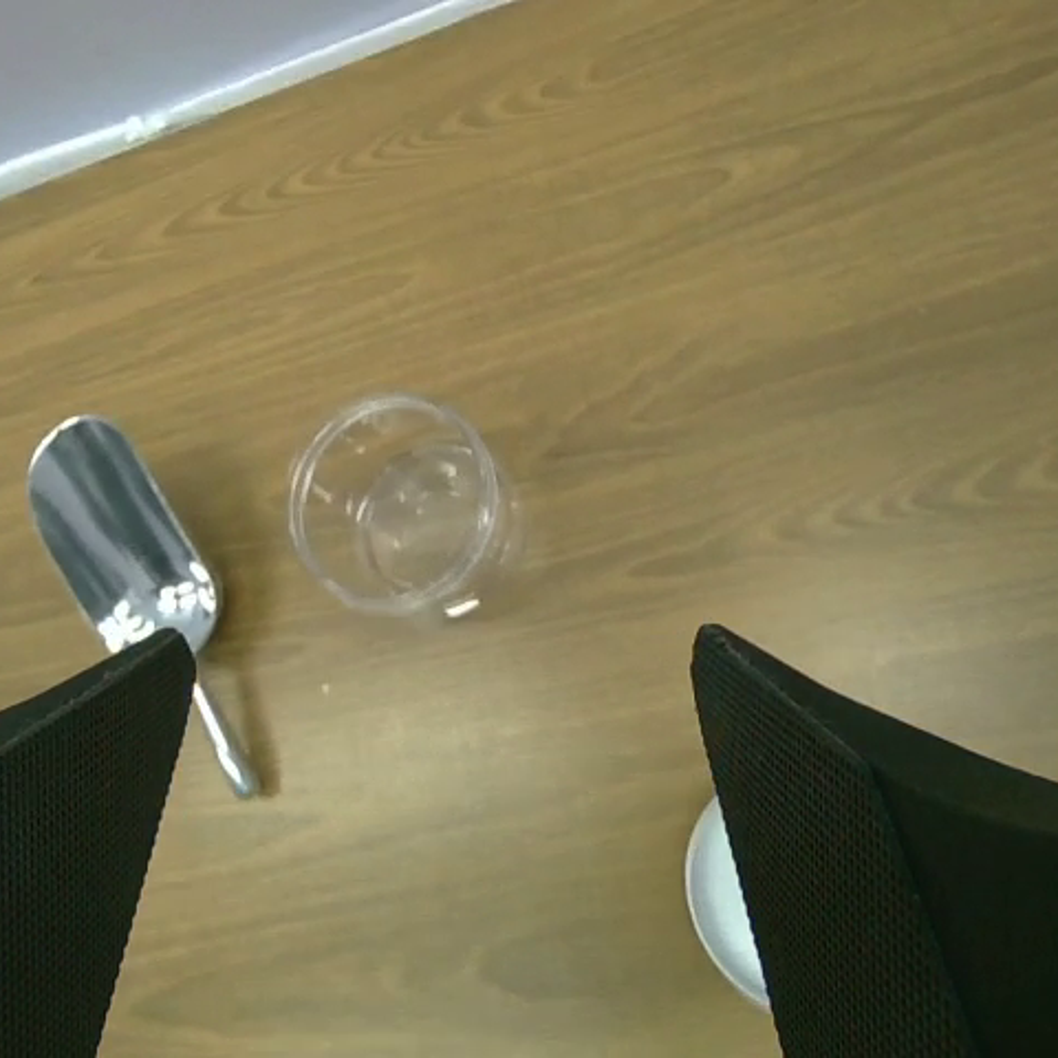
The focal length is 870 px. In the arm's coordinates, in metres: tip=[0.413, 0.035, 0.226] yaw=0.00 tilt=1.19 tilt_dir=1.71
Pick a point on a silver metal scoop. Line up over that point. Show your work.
Silver metal scoop: at (128, 563)
Spot straight below the gripper: (628, 727)
Offset right in the picture ≈ -0.202 m
Offset up in the picture ≈ 0.072 m
Picture right, in the arm's axes = (cos(yaw), sin(yaw)) = (cos(0.00), sin(0.00)) = (1.000, 0.000)
Picture up, in the arm's axes = (-sin(yaw), cos(yaw)) = (0.000, 1.000)
Move = offset right × picture right + offset up × picture up = -0.202 × (1.000, 0.000) + 0.072 × (0.000, 1.000) = (-0.202, 0.072) m
New position = tip + move = (0.413, 0.035) + (-0.202, 0.072) = (0.211, 0.107) m
Distance to move = √((-0.202)² + 0.072²) = 0.214 m
Lined up before the move (within 0.02 m)? 0.214 ≥ 0.02, so no
